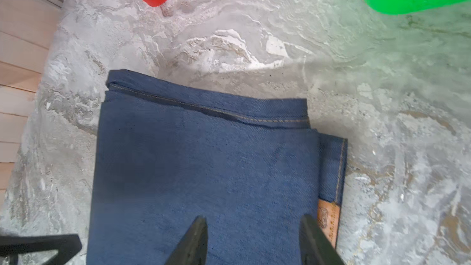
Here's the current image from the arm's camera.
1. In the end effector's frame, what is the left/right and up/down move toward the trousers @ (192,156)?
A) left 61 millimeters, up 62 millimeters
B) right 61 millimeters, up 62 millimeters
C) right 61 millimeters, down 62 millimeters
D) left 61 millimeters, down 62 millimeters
D
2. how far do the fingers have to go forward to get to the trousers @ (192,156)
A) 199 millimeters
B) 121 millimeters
B
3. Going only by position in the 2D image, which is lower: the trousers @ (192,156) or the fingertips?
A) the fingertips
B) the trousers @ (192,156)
A
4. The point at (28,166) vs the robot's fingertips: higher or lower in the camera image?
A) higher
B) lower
A
